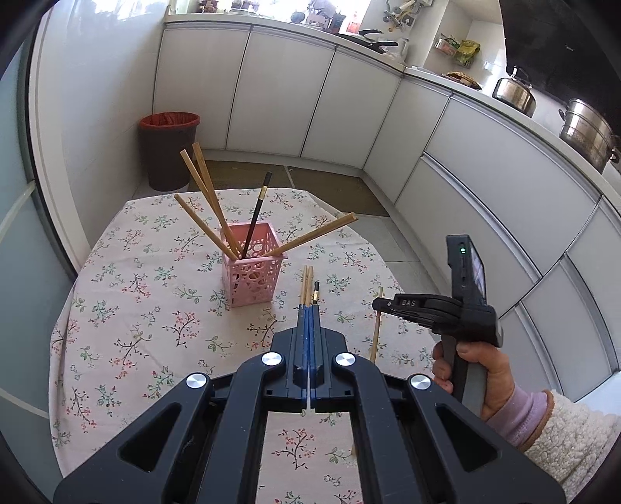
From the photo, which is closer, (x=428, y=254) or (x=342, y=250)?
(x=342, y=250)

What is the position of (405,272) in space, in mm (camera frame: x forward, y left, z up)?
(929, -389, -78)

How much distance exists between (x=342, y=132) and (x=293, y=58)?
19.12 inches

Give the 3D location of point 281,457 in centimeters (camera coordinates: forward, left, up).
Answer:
(20.3, 3.4, -23.9)

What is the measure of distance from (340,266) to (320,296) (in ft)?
0.294

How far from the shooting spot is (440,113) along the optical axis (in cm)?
78.2

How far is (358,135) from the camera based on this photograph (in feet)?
3.904

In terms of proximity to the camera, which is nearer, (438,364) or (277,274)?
(438,364)

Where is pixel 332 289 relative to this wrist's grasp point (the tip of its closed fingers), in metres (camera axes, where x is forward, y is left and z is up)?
(0.284, -0.038, -0.027)

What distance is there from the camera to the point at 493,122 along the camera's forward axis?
22.07 inches

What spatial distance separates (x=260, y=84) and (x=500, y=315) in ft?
4.323

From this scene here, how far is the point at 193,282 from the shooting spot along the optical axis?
33.9 cm

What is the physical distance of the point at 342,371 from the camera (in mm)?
77

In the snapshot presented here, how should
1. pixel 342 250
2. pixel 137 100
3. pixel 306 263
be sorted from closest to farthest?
pixel 306 263 < pixel 342 250 < pixel 137 100

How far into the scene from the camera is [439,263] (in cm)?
87.1

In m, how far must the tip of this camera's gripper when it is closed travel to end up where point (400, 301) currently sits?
0.134

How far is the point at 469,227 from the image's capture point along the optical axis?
2.377 feet

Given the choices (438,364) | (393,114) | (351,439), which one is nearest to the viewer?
(438,364)

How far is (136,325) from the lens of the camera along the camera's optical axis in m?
0.258

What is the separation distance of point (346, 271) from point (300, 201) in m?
0.209

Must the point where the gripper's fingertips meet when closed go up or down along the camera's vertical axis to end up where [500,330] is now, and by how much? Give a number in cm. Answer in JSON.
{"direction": "down", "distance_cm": 3.6}

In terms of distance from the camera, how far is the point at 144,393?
201 mm

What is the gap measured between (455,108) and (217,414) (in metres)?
1.094

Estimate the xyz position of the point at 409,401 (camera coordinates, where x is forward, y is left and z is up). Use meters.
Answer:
(0.062, -0.032, -0.048)

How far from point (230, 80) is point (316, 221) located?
83.1 cm

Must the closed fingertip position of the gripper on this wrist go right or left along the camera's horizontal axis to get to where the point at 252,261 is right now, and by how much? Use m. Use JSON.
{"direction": "left", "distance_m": 0.068}

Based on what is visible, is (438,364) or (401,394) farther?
(438,364)
